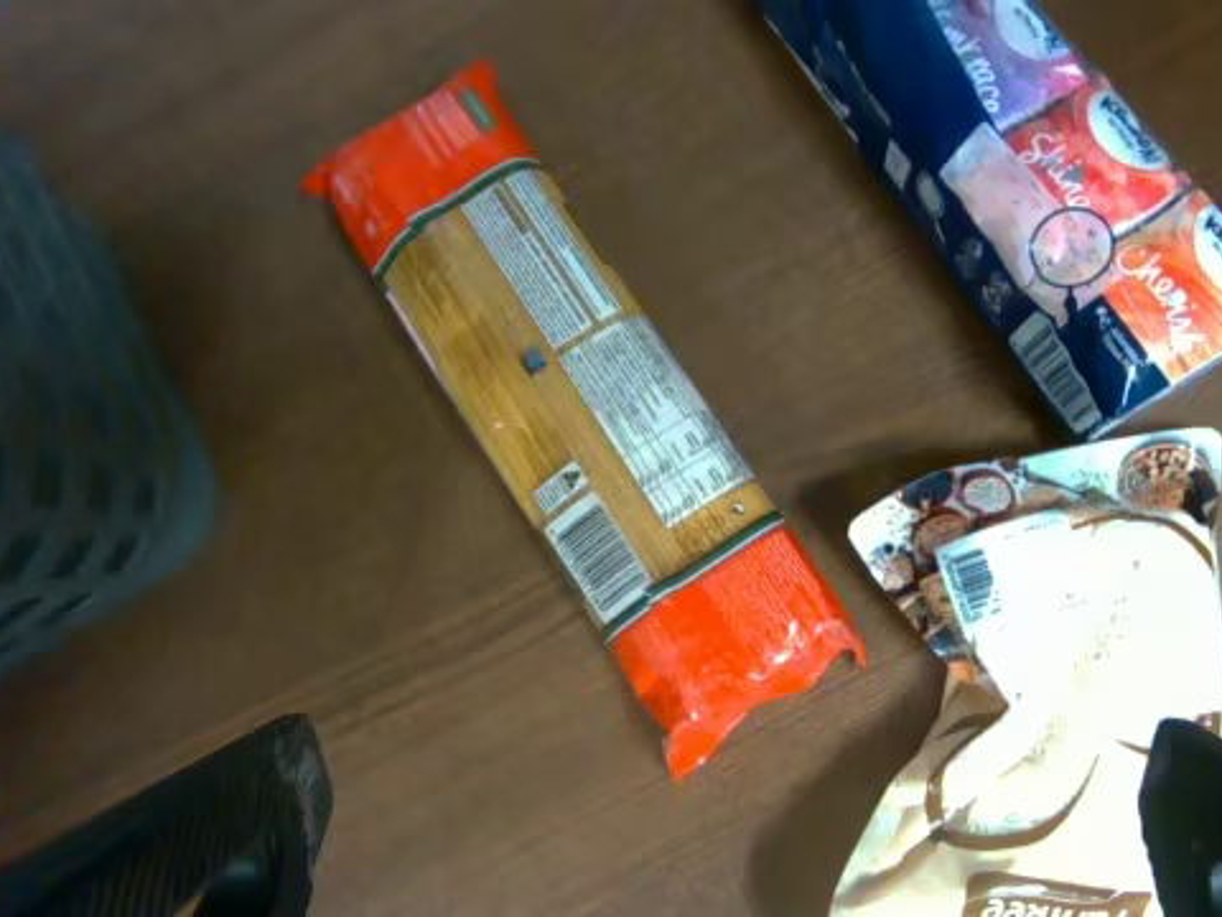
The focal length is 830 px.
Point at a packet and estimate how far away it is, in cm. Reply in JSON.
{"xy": [711, 607], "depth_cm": 30.3}
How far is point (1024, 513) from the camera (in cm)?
29.6
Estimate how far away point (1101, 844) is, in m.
0.289
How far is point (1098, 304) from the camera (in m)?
0.278
